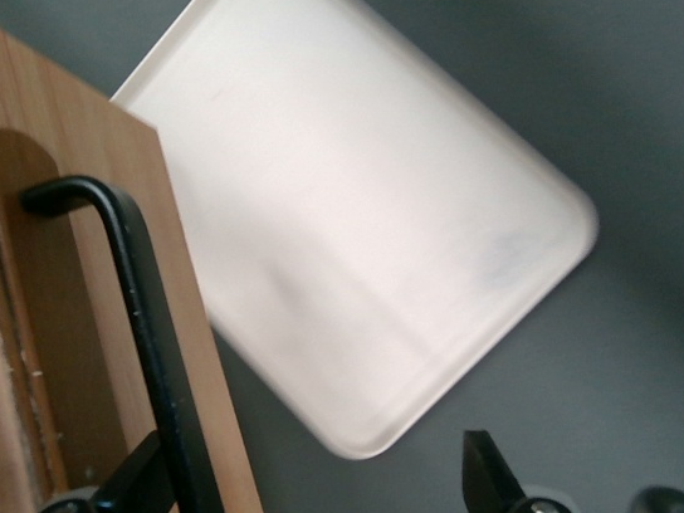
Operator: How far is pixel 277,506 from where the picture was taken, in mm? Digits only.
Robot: 400
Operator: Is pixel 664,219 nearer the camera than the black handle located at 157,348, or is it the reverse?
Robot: black handle located at 157,348
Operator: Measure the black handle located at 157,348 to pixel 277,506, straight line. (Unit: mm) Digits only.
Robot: 328
